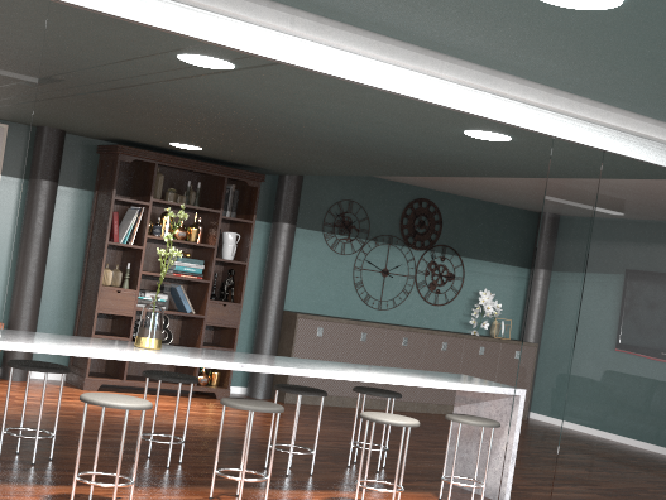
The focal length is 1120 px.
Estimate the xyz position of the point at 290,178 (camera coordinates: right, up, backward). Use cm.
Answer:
(-38, 64, -1023)

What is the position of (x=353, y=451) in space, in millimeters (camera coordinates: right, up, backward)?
(143, -1423, -7859)

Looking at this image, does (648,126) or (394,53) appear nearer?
(394,53)

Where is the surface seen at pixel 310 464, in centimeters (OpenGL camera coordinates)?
(-14, -136, -708)

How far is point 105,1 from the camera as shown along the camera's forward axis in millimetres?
3418

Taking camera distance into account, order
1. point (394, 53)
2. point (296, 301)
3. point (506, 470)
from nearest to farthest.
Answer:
point (394, 53), point (506, 470), point (296, 301)

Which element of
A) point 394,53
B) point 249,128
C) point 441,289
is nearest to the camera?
point 394,53

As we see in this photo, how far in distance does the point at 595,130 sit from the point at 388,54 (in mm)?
1089

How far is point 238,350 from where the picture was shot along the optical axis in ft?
33.8

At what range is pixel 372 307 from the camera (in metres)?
11.0

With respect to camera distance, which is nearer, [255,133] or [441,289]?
[255,133]

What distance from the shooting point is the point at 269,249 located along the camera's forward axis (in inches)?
404

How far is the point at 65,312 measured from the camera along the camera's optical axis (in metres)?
9.46

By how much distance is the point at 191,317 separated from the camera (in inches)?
385

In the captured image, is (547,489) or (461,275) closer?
(547,489)

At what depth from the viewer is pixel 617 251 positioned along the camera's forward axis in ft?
15.2

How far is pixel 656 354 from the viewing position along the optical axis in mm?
4800

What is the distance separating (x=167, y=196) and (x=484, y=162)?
351cm

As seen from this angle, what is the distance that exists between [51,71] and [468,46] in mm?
2901

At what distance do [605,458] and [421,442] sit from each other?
4.21 metres

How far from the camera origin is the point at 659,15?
3.02 meters

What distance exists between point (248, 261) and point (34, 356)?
1.93 m

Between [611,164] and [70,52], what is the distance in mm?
2491
